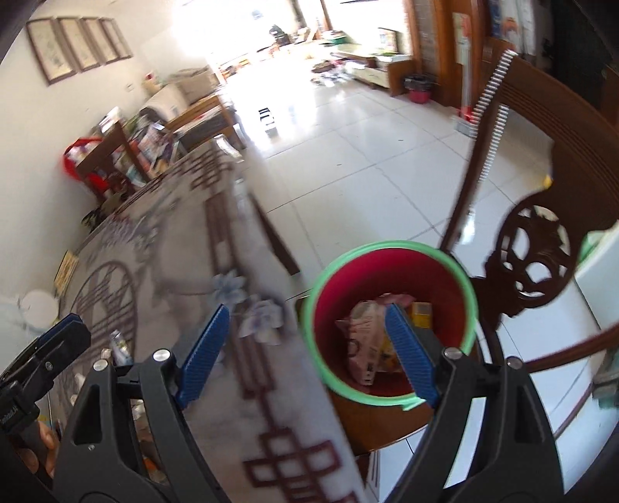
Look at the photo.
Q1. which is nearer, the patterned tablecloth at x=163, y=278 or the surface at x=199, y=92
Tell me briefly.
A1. The patterned tablecloth at x=163, y=278 is closest.

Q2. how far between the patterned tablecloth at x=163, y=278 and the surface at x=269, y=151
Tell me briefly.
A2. Best guess: 5.7 feet.

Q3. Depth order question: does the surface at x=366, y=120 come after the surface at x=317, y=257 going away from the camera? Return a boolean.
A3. True

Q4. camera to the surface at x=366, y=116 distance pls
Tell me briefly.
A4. 5.9 feet.

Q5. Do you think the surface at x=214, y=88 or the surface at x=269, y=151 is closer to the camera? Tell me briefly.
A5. The surface at x=269, y=151 is closest.

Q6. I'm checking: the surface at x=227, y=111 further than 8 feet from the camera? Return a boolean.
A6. False

